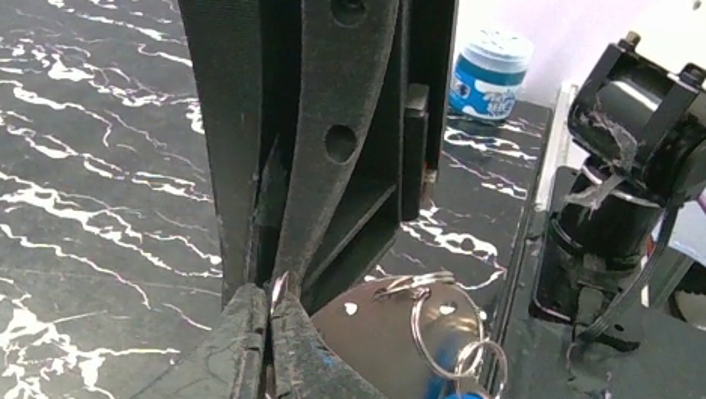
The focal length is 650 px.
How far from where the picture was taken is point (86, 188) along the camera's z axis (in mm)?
443

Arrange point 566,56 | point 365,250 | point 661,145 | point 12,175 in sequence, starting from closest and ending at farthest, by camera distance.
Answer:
point 365,250 → point 661,145 → point 12,175 → point 566,56

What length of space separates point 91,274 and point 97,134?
0.527 feet

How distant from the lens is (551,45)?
72.1cm

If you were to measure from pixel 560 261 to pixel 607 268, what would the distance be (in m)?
0.031

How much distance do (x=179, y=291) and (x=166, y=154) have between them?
0.496 feet

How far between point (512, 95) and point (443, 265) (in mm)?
250

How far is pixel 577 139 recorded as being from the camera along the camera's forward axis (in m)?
0.463

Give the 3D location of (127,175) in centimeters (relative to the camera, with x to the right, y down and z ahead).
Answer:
(-16.7, -1.8, 46.6)

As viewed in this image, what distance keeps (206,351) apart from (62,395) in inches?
10.01

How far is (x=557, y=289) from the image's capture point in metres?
0.451

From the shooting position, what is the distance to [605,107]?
1.419 feet

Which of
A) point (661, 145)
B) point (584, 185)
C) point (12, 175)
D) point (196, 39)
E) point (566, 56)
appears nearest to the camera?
point (196, 39)

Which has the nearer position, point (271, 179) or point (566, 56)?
point (271, 179)

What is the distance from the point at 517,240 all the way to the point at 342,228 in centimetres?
35.4

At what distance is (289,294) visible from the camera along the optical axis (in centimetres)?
13.8

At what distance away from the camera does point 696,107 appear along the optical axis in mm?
403

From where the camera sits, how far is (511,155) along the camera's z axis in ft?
1.982

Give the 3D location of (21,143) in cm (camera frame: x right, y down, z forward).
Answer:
(-25.2, -4.3, 47.2)

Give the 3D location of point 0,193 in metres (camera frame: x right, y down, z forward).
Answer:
(-0.240, -0.004, 0.420)

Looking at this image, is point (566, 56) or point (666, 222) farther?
point (566, 56)

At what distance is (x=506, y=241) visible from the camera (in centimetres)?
49.7

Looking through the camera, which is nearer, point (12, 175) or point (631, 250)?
point (12, 175)
